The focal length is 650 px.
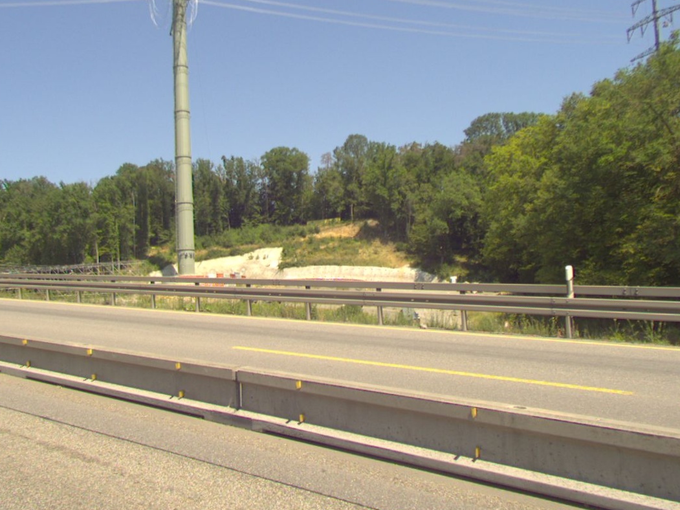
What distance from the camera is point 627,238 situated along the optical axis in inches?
2177

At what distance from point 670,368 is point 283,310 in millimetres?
9801

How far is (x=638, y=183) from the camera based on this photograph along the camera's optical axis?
56.9 metres

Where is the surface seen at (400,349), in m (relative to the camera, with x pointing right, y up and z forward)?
(0.94, -1.46, 10.40)

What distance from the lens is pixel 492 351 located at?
1009cm

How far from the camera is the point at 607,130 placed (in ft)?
188

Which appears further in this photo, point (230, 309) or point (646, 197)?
point (646, 197)

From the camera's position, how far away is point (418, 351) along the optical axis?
10.1 metres

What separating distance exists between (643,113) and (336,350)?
52961 millimetres

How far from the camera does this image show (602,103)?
56536 mm

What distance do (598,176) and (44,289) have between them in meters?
48.9

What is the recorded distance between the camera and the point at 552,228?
218 ft

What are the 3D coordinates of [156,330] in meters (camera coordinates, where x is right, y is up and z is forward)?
(-3.88, -1.55, 13.29)

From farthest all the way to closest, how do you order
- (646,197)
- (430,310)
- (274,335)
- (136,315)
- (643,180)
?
(646,197) > (643,180) > (136,315) > (430,310) > (274,335)

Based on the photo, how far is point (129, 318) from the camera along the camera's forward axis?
51.7 feet

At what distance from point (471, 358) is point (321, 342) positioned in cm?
286

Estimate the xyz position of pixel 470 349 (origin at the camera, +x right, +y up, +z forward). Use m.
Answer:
(1.99, -1.42, 10.20)

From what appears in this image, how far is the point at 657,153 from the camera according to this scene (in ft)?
171

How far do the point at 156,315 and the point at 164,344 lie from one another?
239 inches

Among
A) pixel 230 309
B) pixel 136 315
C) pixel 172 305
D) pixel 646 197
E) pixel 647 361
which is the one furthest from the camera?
pixel 646 197

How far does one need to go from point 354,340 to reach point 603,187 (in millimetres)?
52362

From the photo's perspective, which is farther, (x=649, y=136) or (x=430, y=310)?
(x=649, y=136)

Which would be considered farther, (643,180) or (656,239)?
(656,239)
